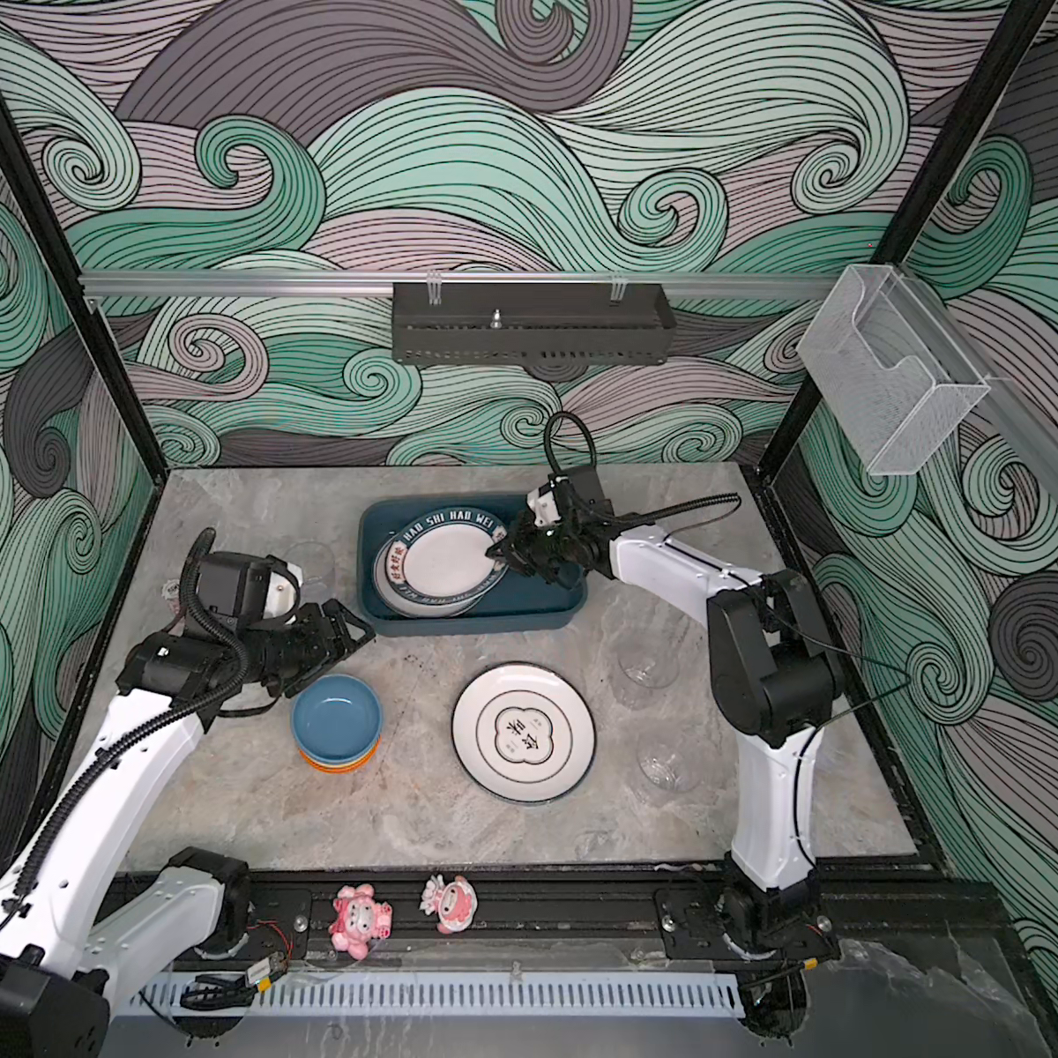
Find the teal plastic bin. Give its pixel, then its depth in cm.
(525, 604), 100.7 cm
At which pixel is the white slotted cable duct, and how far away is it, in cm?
(311, 994), 71.1 cm
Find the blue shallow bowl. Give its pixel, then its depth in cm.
(331, 720), 84.0 cm
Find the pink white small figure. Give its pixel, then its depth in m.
(454, 905), 0.733 m
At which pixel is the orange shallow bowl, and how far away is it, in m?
(318, 764), 0.809 m
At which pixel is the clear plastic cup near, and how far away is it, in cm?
(670, 763), 85.1 cm
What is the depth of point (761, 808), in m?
0.611
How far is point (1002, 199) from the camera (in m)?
0.784
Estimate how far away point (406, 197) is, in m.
0.907
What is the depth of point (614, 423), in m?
1.229
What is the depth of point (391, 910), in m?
0.741
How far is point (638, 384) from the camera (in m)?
1.154
